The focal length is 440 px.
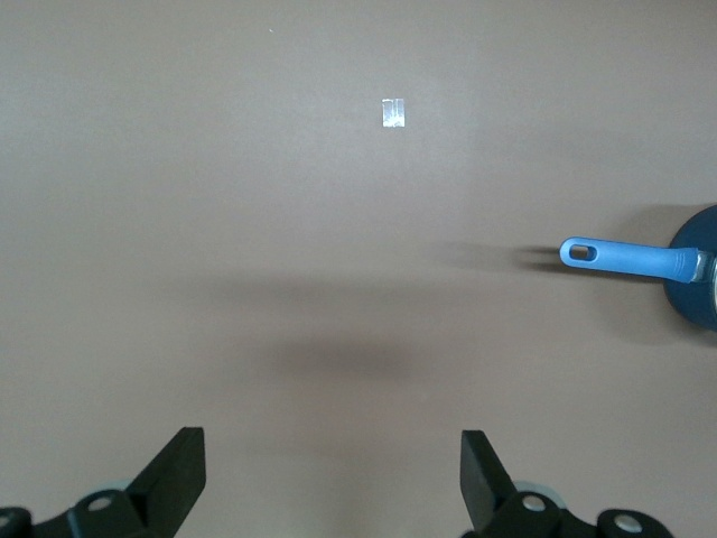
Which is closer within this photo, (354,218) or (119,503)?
(119,503)

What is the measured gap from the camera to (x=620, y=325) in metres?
0.543

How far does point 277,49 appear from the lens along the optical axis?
1.550ft

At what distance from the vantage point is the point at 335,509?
583mm

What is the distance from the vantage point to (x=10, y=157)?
1.605 feet

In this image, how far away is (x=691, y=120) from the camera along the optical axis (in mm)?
497

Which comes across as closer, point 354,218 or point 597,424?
point 354,218

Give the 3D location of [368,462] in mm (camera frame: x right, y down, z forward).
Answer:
(8, 249, 571)

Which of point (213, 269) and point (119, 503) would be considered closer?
point (119, 503)

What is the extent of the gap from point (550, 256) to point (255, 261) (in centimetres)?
35.4

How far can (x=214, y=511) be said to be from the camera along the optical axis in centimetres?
58.1

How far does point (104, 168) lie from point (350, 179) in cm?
28.1

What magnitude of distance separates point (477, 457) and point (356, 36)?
1.531 feet

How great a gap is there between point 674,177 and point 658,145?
4.5 cm

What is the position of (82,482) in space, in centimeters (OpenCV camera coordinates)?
(-37.0, 27.6, 57.0)

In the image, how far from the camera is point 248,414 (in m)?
0.556

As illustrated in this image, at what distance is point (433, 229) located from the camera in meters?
0.514
